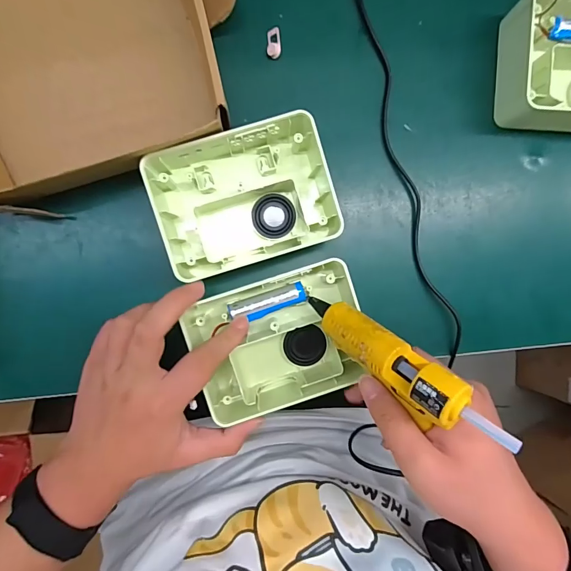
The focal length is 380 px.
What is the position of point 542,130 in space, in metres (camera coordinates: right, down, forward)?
(0.239, -0.144, 0.355)

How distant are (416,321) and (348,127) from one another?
19.5 centimetres

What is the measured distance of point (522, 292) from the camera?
37.1cm

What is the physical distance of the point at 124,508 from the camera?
408mm

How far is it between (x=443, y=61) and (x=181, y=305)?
0.32 meters

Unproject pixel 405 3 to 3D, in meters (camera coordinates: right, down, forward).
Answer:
(0.109, -0.256, 0.346)

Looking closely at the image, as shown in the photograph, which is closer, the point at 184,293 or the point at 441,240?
the point at 184,293

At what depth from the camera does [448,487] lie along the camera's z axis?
25.1 centimetres

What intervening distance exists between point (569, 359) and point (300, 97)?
949 mm

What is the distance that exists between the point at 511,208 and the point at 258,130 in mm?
249

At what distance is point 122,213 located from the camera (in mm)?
343

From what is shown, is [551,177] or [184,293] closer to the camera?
[184,293]

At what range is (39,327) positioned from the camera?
1.116 feet

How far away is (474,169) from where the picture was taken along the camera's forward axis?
0.36 metres

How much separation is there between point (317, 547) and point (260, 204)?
0.28m

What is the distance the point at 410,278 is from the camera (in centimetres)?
36.4

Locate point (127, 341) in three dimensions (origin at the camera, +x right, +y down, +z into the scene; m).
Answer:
(-0.111, 0.039, 0.268)

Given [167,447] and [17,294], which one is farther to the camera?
[17,294]

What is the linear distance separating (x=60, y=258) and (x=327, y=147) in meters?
0.26

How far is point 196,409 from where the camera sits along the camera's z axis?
1.016 feet

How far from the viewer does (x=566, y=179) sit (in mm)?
367
